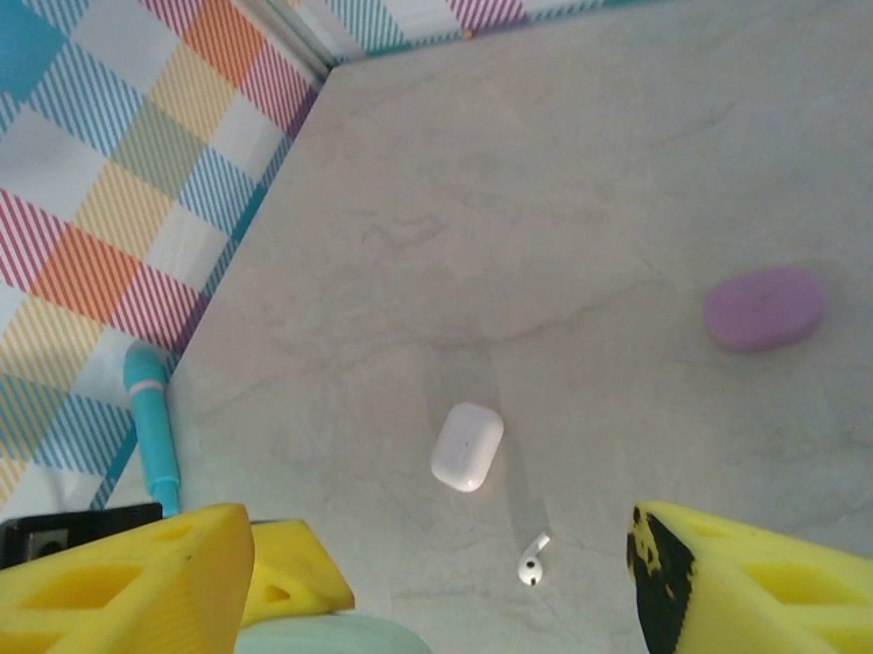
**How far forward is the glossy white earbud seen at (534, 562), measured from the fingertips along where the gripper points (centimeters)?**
15.8

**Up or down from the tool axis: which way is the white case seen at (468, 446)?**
down

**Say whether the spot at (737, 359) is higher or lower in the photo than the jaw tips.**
higher

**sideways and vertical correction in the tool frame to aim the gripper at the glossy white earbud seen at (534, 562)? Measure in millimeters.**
right by 60 / down by 195

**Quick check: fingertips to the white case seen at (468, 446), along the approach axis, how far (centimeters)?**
22.8

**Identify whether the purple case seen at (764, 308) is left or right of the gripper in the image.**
right

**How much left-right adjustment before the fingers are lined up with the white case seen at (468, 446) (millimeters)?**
right by 24

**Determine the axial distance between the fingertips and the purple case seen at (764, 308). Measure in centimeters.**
20.4

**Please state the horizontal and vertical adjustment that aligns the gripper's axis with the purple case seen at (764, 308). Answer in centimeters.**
right by 18.4 / down by 4.8

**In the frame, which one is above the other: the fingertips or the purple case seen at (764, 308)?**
the purple case seen at (764, 308)

